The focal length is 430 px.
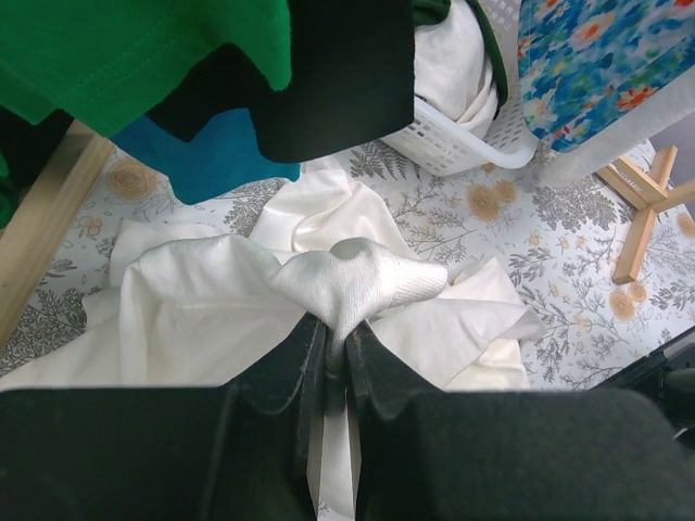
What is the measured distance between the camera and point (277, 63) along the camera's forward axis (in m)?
0.123

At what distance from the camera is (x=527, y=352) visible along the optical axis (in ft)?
1.482

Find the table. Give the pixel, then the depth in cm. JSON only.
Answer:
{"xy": [489, 217], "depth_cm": 48.8}

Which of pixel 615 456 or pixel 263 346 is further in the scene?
pixel 263 346

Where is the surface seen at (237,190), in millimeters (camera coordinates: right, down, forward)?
(-94, -68, 392)

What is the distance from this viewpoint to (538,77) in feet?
1.240

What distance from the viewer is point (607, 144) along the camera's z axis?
0.417 metres

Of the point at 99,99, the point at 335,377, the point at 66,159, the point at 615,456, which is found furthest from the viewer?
the point at 66,159

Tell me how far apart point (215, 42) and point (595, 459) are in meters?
0.157

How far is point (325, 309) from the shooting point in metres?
0.121

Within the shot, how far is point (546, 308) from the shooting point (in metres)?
0.479

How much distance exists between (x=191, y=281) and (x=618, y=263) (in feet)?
1.789

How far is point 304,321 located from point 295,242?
0.258 metres

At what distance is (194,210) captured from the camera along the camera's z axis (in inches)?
14.66

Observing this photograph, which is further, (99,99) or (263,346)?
(263,346)

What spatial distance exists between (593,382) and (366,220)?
1.051 ft

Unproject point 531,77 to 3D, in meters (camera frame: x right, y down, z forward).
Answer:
(0.176, -0.171, 0.386)

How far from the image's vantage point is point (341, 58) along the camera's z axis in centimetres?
13.7
